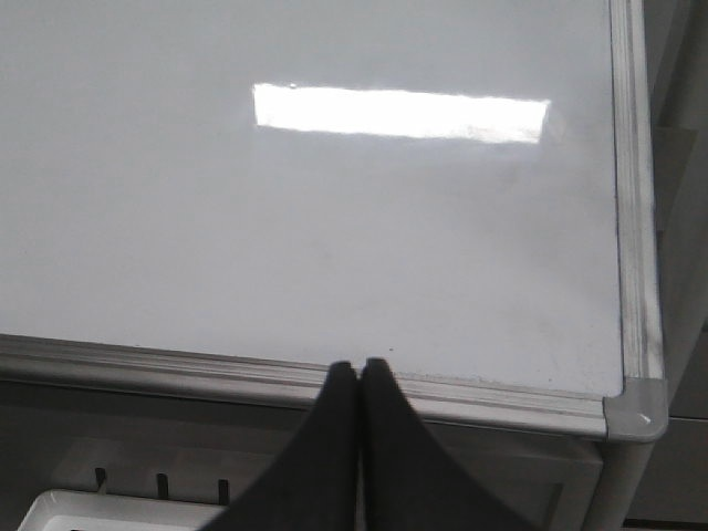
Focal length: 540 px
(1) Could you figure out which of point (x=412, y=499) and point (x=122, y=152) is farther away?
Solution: Point (x=122, y=152).
